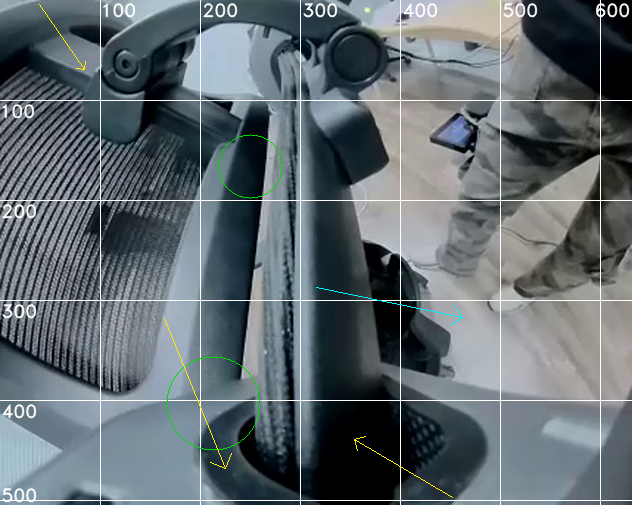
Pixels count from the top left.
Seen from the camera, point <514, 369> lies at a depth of 60.3 centimetres.
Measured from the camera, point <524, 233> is 78.6 centimetres away.
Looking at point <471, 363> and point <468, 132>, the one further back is point <471, 363>.
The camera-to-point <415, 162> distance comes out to 129.9 centimetres.
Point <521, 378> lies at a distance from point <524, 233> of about 64.5 centimetres.
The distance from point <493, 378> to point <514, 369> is 9.0 centimetres.
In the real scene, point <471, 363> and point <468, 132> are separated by 83.6 centimetres, point to point.
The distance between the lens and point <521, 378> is 57.1 centimetres.
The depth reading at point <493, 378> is 63.6 centimetres.
